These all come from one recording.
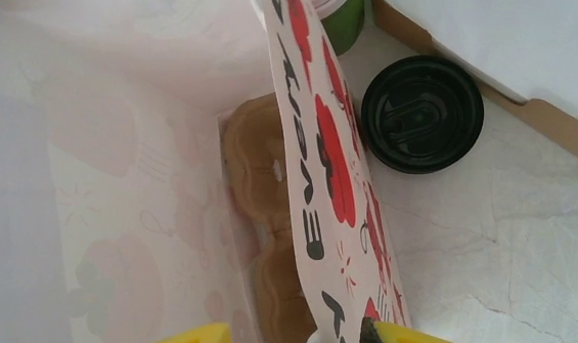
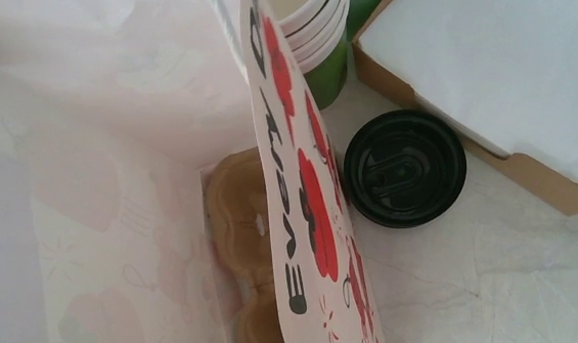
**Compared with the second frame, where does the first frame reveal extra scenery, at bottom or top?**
bottom

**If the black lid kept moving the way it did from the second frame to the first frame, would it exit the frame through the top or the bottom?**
the top

